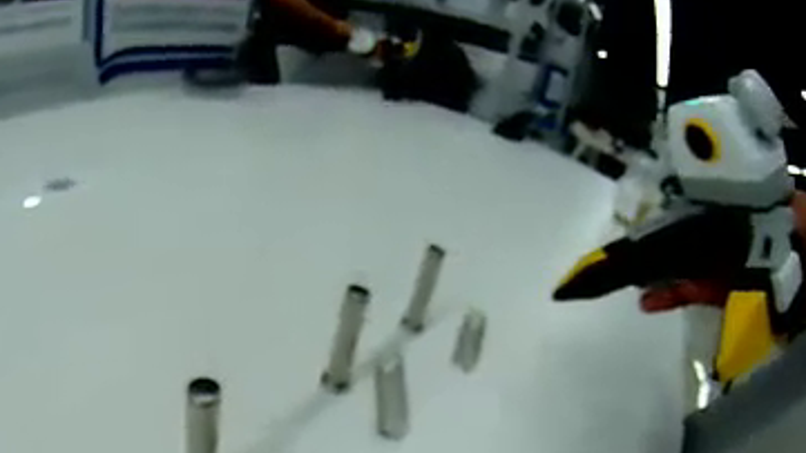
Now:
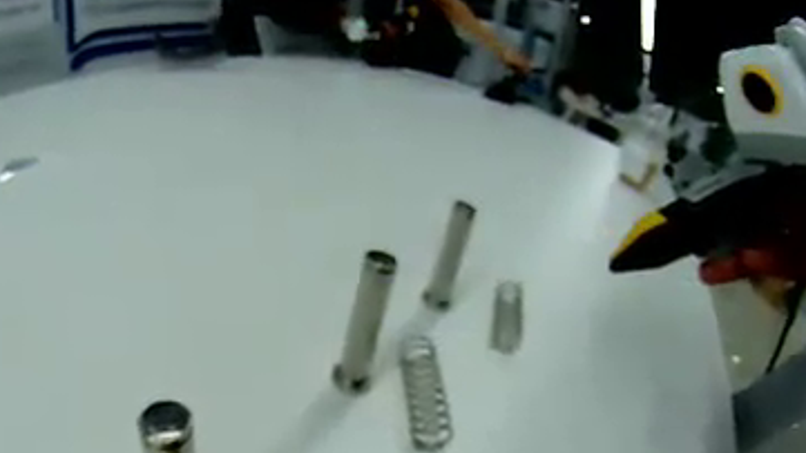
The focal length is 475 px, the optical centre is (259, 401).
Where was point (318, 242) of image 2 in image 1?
[317, 272]
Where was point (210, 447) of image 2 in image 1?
[229, 417]
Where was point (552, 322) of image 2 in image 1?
[513, 346]
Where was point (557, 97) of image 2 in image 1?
[568, 131]
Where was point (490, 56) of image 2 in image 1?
[503, 90]
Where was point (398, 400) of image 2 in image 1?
[370, 401]
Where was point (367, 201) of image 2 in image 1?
[363, 237]
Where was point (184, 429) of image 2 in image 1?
[215, 397]
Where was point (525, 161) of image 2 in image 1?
[519, 199]
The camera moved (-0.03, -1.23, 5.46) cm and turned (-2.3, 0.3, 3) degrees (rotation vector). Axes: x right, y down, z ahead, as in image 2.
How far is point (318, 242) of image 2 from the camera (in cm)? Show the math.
In image 1: (317, 272)
Lens distortion: small
With the camera's turn undone = (317, 272) rotated by (2.3, -0.3, -3) degrees = (308, 249)
Shift in x = 308 - 318 = -10 px
Pixels from centre = 308 - 259 = 49 px
Depth = (focal length × move right - pixels from centre × move ahead) / shift = (475 × (-0.03) - 49 × 5.46) / (-10) = (-14.25 - 267.54) / (-10) = -281.79 / (-10) = 28.2 cm
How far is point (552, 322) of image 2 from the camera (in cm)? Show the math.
In image 1: (513, 346)
Lens distortion: too large to triangulate
Depth ≈ 23.8 cm
